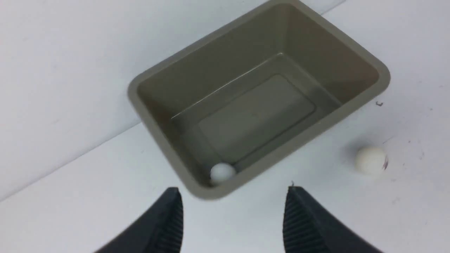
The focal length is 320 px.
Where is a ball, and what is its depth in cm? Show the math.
Pixel: (371, 161)
Edge pixels: (371, 147), (371, 174)
Size in pixels = 174 − 147 = 27 px
Real size ≈ 3.7 cm
Distance = focal length × real size ÷ size in pixels = 320 × 3.7 ÷ 27 = 43.9 cm
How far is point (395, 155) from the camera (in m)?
0.446
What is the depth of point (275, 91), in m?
0.514
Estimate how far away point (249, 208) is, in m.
0.429
